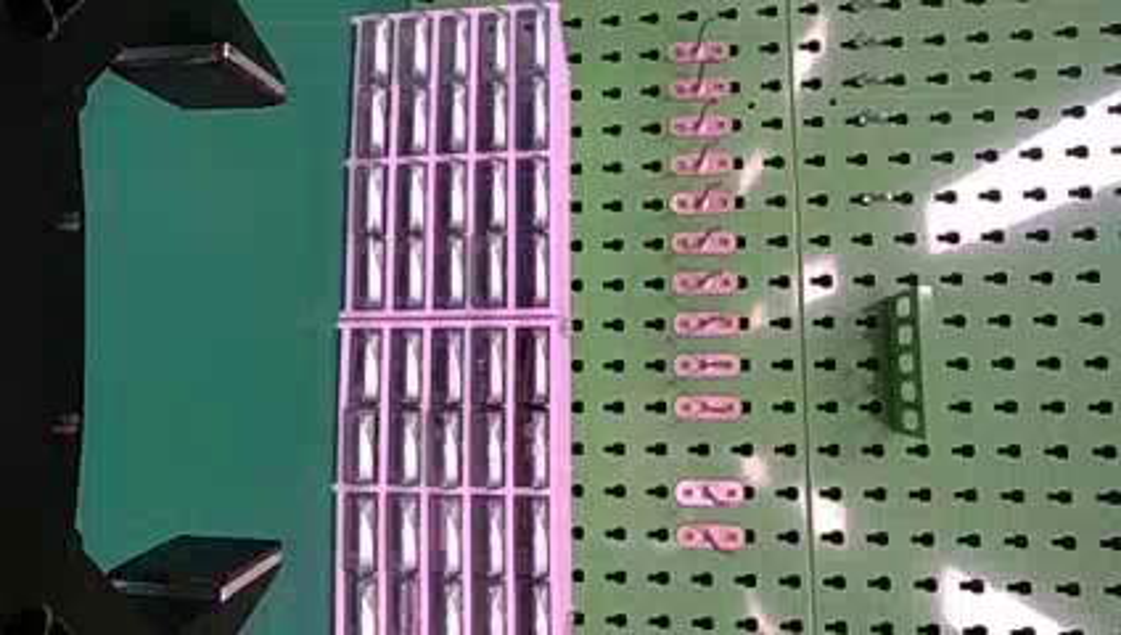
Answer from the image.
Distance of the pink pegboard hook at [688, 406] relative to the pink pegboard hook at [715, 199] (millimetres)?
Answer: 255
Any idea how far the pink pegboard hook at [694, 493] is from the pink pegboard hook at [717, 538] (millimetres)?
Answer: 57
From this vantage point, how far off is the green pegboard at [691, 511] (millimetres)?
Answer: 669
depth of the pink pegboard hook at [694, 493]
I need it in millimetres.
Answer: 671
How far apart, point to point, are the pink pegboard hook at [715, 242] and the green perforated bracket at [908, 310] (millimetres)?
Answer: 229
